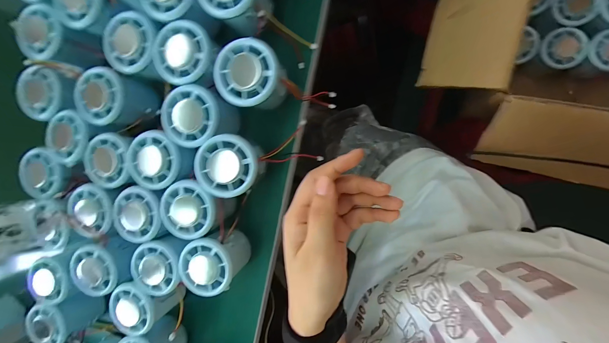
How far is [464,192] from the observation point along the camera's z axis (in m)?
0.326

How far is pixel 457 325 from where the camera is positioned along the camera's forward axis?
20.4cm

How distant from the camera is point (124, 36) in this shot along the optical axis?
25.7cm

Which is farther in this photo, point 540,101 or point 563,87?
point 563,87

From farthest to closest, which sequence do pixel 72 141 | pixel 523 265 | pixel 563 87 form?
1. pixel 563 87
2. pixel 72 141
3. pixel 523 265

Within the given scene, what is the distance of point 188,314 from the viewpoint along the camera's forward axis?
328mm

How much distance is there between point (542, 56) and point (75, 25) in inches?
23.37

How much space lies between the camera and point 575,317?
15.7cm

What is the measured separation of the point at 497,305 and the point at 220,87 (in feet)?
0.905

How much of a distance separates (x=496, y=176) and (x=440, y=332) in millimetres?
478

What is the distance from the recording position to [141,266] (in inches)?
10.71

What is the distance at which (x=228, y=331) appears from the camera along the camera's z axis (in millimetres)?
313

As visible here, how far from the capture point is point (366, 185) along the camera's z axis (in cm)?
21.8

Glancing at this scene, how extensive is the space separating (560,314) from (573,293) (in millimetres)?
22

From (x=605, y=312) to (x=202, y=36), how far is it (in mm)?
349

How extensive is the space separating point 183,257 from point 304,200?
144 millimetres

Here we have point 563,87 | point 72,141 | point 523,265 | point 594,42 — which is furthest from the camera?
point 563,87

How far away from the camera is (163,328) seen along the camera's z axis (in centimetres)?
29.0

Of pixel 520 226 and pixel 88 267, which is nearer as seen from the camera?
pixel 88 267

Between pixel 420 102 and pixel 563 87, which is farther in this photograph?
pixel 420 102

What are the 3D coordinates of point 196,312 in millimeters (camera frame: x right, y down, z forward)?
(-134, 174, 324)

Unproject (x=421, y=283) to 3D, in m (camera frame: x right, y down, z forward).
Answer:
(0.113, 0.108, 0.254)

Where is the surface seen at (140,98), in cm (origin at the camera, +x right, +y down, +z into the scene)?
(-19.1, -8.5, 30.6)
